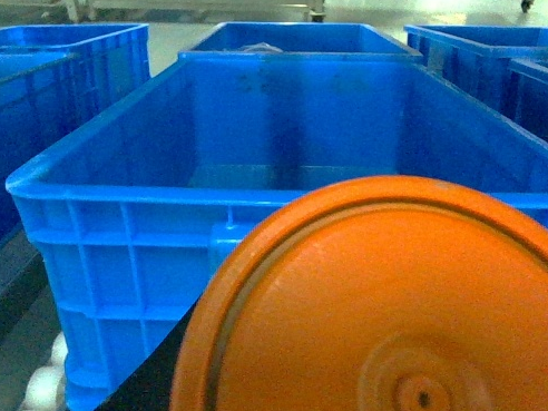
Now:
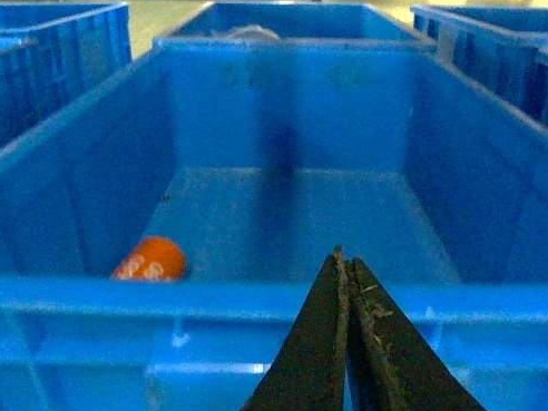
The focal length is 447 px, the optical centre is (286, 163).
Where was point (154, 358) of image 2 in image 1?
[215, 236]
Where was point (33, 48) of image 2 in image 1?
[75, 61]
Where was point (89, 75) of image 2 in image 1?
[116, 86]
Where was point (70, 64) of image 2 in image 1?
[101, 76]
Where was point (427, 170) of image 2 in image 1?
[415, 162]
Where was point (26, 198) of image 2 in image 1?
[101, 160]
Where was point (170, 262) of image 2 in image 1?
hidden
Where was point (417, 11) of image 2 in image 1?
[410, 30]
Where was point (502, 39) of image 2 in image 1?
[480, 51]
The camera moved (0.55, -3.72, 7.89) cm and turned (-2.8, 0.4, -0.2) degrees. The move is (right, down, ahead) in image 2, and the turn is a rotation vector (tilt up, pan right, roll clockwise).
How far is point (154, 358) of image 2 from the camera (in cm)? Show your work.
Same point in image 1: (215, 236)
Lens distortion: small
With the camera's turn undone = (215, 236) rotated by (2.8, -0.4, 0.2) degrees = (212, 214)
Parallax in y = 214 - 358 = -144 px
Pixels from centre = 214 - 163 = 51 px
Depth = (focal length * move down - pixels from centre * move ahead) / parallax = (447 * (-3.72) - 51 * 7.89) / (-144) = (-1662.84 - 402.39) / (-144) = -2065.23 / (-144) = 14.3 cm
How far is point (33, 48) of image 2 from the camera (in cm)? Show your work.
Same point in image 1: (75, 61)
Lens distortion: small
With the camera's turn undone = (75, 61) rotated by (2.8, -0.4, 0.2) degrees = (69, 37)
Parallax in x = 69 - 33 = 36 px
Pixels from centre = 69 - 286 = -217 px
Depth = (focal length * move right - pixels from centre * move ahead) / parallax = (447 * 0.55 - (-217) * 7.89) / 36 = (245.85 - (-1712.13)) / 36 = 1957.98 / 36 = 54.4 cm
